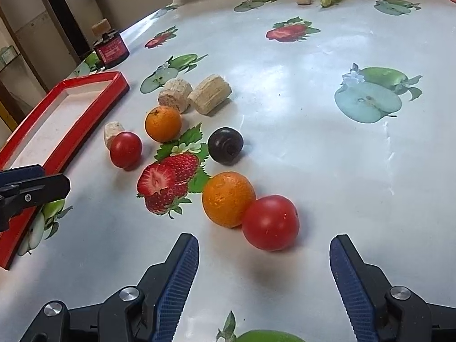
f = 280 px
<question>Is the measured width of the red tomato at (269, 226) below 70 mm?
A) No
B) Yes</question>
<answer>B)</answer>
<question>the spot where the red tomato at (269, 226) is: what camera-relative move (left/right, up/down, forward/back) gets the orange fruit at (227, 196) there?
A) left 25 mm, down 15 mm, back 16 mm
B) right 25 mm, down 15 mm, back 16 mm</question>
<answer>B)</answer>
